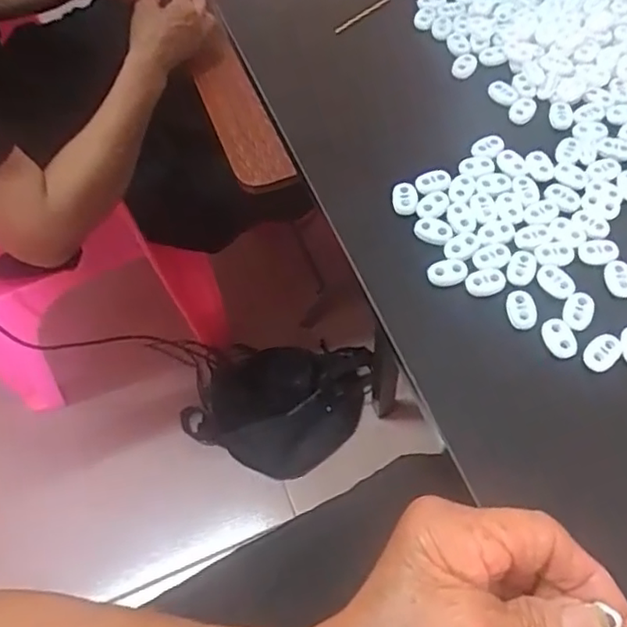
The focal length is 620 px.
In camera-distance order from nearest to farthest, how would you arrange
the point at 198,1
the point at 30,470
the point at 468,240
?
1. the point at 468,240
2. the point at 198,1
3. the point at 30,470

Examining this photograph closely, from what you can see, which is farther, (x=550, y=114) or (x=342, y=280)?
(x=342, y=280)

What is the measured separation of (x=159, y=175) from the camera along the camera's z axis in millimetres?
900

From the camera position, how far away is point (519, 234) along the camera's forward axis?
35.5 cm

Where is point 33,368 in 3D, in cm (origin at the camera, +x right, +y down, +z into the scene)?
(-46.7, 9.1, 107.6)

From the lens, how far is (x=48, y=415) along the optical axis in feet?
4.695

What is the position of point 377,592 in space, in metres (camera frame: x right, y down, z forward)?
(0.022, 0.095, 0.214)

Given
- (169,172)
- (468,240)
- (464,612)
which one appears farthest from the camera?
(169,172)

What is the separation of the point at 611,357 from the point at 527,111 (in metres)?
0.184

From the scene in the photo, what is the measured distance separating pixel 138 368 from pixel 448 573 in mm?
990

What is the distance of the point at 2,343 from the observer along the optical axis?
1014mm

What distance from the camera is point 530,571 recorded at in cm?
22.5

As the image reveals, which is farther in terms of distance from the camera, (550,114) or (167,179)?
(167,179)

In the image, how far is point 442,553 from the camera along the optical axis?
8.31 inches

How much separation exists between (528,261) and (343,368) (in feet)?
2.558

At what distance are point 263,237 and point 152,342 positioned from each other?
0.295 m

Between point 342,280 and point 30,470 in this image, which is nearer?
point 342,280

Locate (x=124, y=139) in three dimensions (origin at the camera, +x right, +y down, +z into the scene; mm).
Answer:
(-205, -190, 685)

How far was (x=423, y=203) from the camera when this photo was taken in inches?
14.52

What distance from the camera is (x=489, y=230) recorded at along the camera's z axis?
35.7 cm

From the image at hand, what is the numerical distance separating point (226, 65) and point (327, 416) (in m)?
0.594

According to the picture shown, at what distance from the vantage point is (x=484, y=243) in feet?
1.156

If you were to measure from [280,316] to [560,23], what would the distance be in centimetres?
74.0
